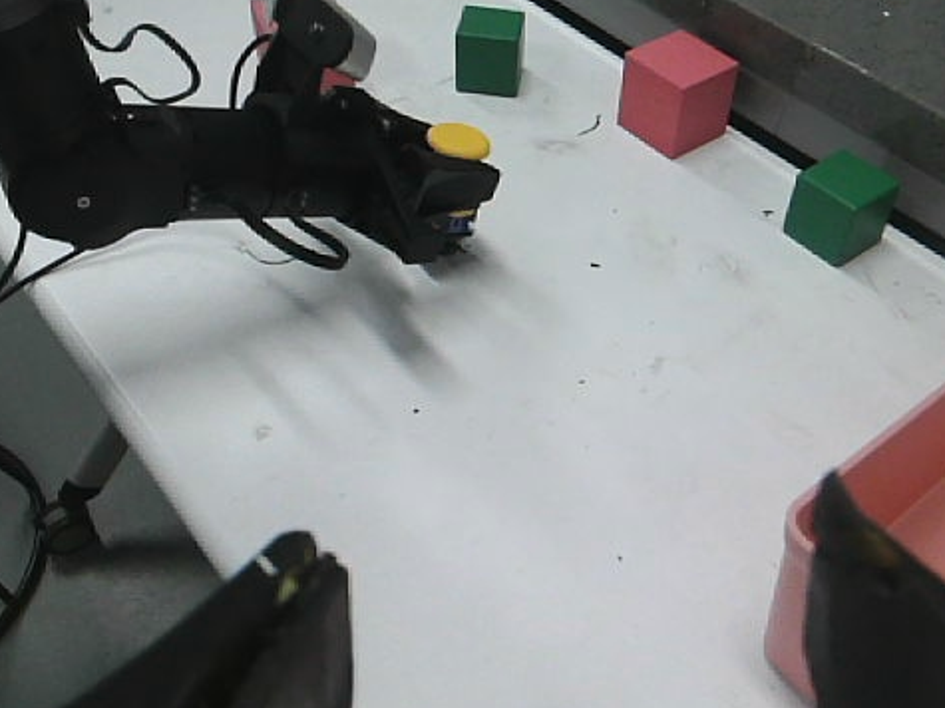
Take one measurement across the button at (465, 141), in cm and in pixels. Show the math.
Physical size ≈ 3.8 cm
Opposite edges: (426, 135), (489, 146)
Size in the image = √((489 - 426)² + (146 - 135)²) = 64 px
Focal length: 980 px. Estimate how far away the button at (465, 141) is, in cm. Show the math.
Depth = focal length × physical size / size in the image = 980 × 3.8 / 64 = 58.2 cm
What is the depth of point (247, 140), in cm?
47.2
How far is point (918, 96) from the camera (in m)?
0.622
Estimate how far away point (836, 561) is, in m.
0.102
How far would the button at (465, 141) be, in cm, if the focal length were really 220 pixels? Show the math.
Depth = focal length × physical size / size in the image = 220 × 3.8 / 64 = 13.1 cm
